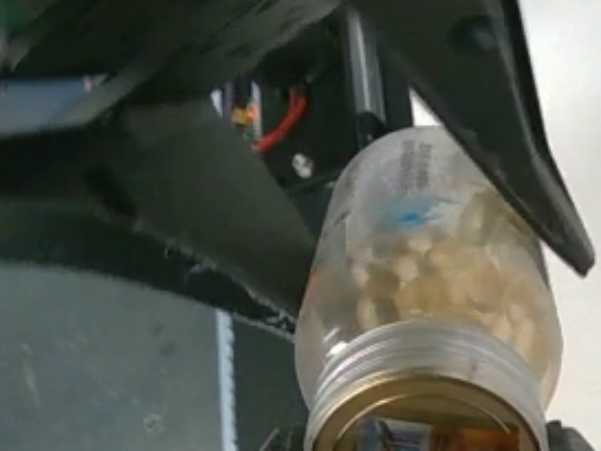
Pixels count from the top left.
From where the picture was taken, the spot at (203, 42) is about 16.5cm away.
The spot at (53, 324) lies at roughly 68.4cm from the camera.
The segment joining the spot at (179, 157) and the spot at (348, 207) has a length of 3.5cm.
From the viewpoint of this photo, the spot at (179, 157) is 17.9cm away.
